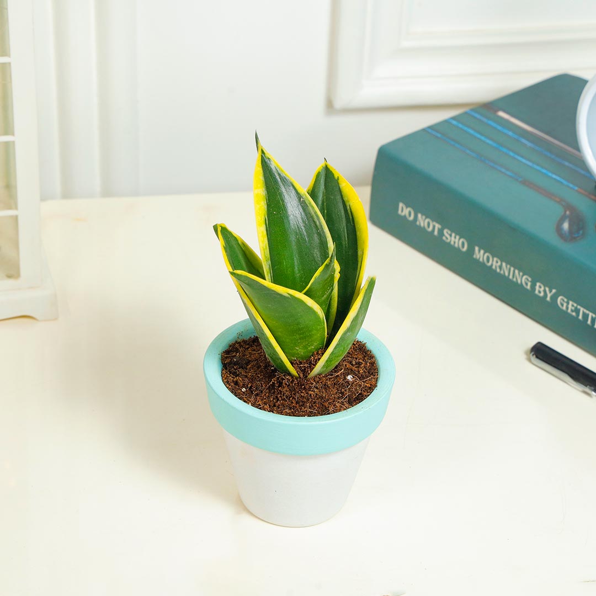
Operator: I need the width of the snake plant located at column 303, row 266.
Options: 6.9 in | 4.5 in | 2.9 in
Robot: 2.9 in
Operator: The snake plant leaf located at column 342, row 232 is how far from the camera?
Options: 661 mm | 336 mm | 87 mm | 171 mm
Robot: 661 mm
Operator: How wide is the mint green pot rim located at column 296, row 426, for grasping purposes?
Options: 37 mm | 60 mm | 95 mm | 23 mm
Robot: 95 mm
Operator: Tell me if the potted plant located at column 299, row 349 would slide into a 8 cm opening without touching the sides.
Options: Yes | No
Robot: No
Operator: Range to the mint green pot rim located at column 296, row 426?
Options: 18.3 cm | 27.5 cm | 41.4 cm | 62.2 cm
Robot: 62.2 cm
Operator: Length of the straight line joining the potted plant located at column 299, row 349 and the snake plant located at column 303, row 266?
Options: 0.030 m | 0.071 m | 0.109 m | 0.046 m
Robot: 0.046 m
